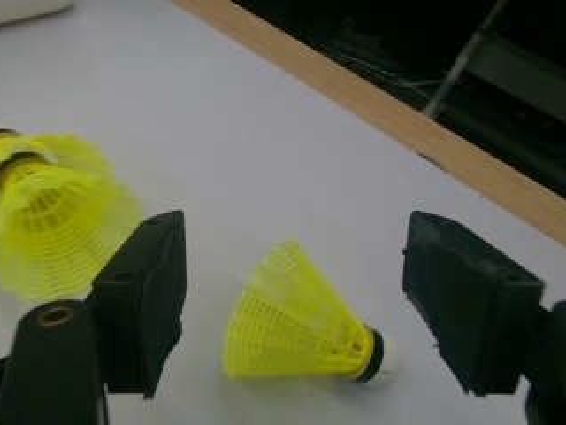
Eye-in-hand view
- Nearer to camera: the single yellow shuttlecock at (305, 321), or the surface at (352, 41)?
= single yellow shuttlecock at (305, 321)
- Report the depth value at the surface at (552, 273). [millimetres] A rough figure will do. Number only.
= 277
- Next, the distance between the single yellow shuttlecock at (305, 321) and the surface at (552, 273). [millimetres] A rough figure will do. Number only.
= 213
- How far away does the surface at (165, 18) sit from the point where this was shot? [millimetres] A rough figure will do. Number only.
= 361
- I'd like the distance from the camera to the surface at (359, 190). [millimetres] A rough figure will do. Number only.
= 281
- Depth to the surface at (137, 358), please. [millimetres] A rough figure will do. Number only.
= 68
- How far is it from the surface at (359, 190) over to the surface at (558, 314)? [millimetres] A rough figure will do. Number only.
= 218
